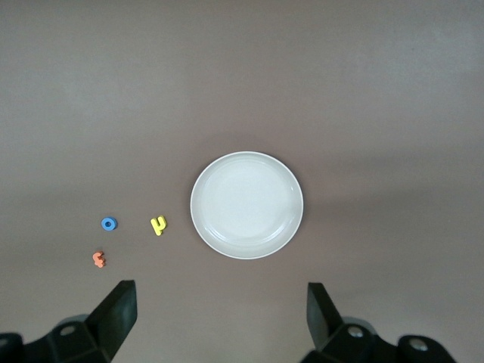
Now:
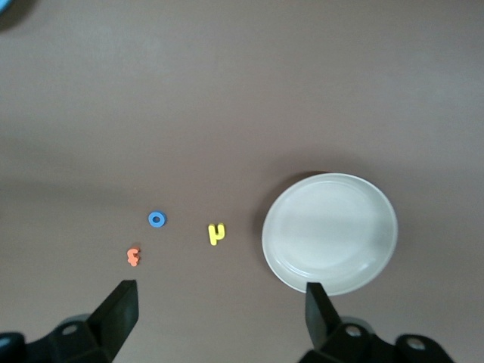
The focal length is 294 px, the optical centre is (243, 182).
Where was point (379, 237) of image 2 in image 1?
[291, 199]
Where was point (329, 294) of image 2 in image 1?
[262, 256]
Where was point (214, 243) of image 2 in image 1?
[159, 234]
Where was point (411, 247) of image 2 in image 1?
[323, 203]
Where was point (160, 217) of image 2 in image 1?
[111, 221]
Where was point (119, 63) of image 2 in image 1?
[49, 106]
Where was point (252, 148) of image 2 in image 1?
[168, 150]
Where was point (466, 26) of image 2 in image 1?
[306, 17]
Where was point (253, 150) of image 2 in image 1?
[169, 151]
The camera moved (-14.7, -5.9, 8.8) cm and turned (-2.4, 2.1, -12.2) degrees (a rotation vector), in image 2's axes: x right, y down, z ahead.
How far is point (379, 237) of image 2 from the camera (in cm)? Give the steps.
Match in image 1: (291, 199)
Lens distortion: small
With the camera's turn undone = (291, 199) rotated by (2.4, -2.1, 12.2) degrees = (277, 195)
Parallax in x = 277 - 379 = -102 px
Pixels from centre = 277 - 243 = 34 px
Depth = (focal length * move right - pixels from centre * move ahead) / parallax = (294 * (-14.7) - 34 * 8.8) / (-102) = (-4321.8 - 299.2) / (-102) = -4621 / (-102) = 45.3 cm
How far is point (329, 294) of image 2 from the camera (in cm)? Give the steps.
Match in image 1: (262, 256)
Lens distortion: small
With the camera's turn undone = (262, 256) rotated by (2.4, -2.1, 12.2) degrees = (237, 244)
Parallax in x = 237 - 329 = -92 px
Pixels from centre = 237 - 243 = -6 px
Depth = (focal length * move right - pixels from centre * move ahead) / parallax = (294 * (-14.7) - (-6) * 8.8) / (-92) = (-4321.8 - (-52.8)) / (-92) = -4269 / (-92) = 46.4 cm
